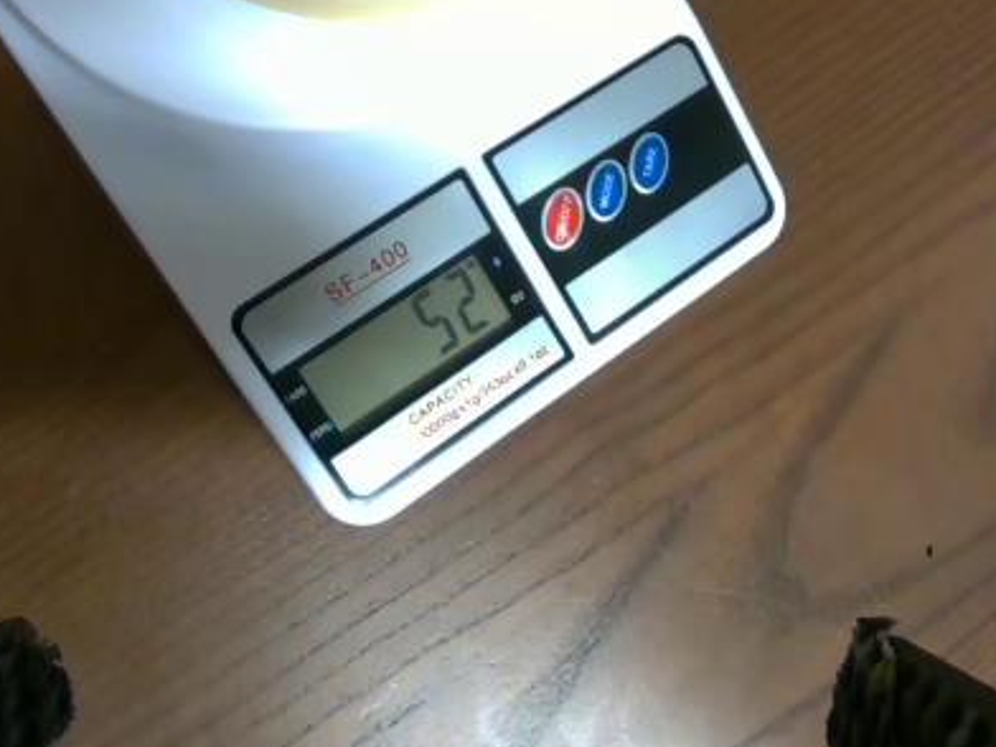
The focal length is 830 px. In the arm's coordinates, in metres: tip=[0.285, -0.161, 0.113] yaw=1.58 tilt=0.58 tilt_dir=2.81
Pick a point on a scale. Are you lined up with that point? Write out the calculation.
Scale: pixel (440, 189)
Spot straight below the gripper: (353, 561)
Offset right in the image ~ 0.016 m
Offset up in the image ~ 0.090 m
Image right, in the arm's axes = (cos(yaw), sin(yaw)) = (cos(1.58), sin(1.58)) = (-0.009, 1.000)
Image up, in the arm's axes = (-sin(yaw), cos(yaw)) = (-1.000, -0.009)
Move = offset right * image right + offset up * image up = 0.016 * (-0.009, 1.000) + 0.090 * (-1.000, -0.009) = (-0.090, 0.015) m
Goal = tip + move = (0.285, -0.161) + (-0.090, 0.015) = (0.195, -0.146) m
Distance to move = sqrt((-0.090)**2 + 0.015**2) = 0.091 m
Lined up (within 0.02 m)? 0.091 >= 0.02, so no
